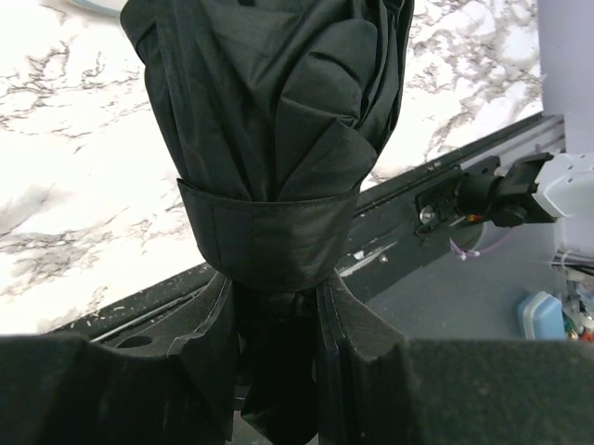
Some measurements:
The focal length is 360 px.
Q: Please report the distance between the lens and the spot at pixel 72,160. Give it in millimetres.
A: 317mm
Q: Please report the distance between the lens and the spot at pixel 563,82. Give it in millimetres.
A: 659mm
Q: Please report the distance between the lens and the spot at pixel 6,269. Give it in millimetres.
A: 306mm
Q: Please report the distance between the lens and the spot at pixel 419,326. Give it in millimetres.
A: 579mm
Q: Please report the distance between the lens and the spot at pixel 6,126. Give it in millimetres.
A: 291mm
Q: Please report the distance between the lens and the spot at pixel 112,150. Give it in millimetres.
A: 331mm
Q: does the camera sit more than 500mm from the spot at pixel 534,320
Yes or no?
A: yes
